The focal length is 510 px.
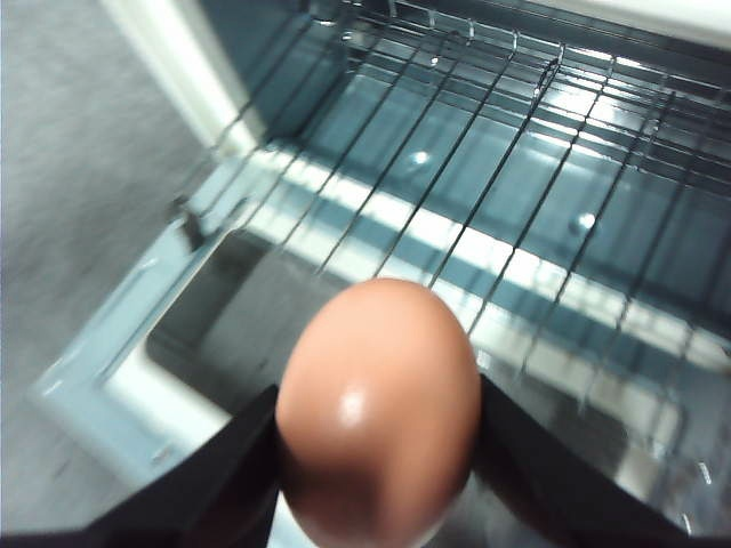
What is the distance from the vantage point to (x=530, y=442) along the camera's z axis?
89mm

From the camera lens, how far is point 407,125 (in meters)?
0.315

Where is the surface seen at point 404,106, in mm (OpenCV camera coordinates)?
(19, -103, 321)

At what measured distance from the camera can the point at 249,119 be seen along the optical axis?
0.938 ft

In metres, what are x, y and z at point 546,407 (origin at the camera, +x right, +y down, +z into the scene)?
(0.082, 0.065, 0.248)

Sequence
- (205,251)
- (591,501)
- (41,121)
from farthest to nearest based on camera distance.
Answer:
(41,121) > (205,251) > (591,501)

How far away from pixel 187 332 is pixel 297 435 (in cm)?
23.2

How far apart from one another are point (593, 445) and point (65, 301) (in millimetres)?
318

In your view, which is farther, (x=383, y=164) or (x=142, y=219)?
(x=142, y=219)

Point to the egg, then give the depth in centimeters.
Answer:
[377,404], 9.1 centimeters

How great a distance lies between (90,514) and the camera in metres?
0.271

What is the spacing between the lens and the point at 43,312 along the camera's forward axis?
0.331m

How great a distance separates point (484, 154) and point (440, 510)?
23.6 cm

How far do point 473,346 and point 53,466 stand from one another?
0.240 metres

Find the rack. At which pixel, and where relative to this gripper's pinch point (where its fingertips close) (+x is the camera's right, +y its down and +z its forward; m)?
(490,206), offset (0.062, -0.066, 0.156)

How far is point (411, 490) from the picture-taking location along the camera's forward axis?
8.9cm

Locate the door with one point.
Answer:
(125, 387)

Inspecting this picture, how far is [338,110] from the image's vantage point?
32.9 centimetres

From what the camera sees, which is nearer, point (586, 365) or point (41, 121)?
point (586, 365)

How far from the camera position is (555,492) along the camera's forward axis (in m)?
0.074
